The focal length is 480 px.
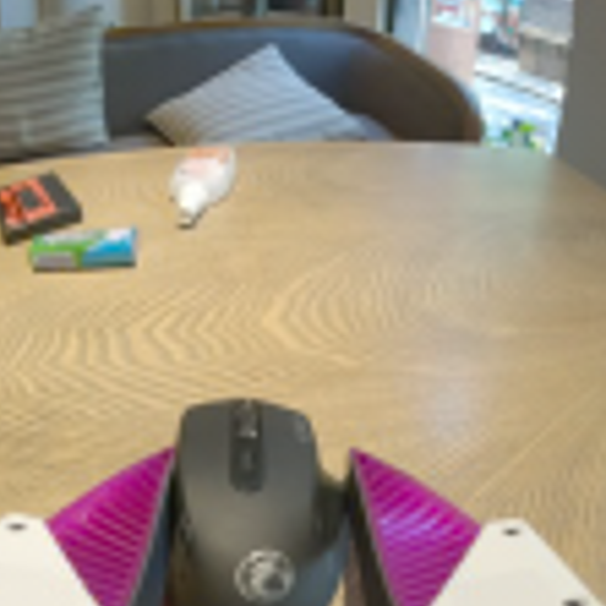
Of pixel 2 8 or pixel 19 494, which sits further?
pixel 2 8

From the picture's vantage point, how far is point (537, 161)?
637mm

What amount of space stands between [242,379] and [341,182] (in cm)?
30.2

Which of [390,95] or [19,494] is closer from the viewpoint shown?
[19,494]

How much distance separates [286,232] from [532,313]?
211 mm

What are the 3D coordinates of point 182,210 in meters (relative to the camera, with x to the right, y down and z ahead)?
(-0.103, -0.080, 0.400)

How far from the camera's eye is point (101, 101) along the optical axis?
1.226 meters

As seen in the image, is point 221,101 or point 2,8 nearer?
point 221,101

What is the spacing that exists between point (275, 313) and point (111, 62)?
1.263 metres

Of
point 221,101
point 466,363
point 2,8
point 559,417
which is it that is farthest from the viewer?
point 2,8

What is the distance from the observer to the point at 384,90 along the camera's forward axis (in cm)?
131.7

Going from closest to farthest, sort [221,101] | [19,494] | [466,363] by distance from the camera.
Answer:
[19,494] < [466,363] < [221,101]

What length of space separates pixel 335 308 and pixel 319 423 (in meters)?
0.099

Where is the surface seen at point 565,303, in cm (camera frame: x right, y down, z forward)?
(20.9, 0.1, 34.0)

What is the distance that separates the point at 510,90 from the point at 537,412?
159.3 cm

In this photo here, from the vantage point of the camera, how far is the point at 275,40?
1.323m

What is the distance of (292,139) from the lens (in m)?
1.125

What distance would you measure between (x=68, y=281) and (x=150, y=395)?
140 mm

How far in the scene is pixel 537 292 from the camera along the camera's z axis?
0.349 metres

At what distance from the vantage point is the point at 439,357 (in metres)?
0.284

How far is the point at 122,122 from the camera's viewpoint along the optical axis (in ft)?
4.276

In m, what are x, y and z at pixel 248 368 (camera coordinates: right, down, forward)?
(-0.031, 0.037, 0.270)

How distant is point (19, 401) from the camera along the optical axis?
0.758 feet
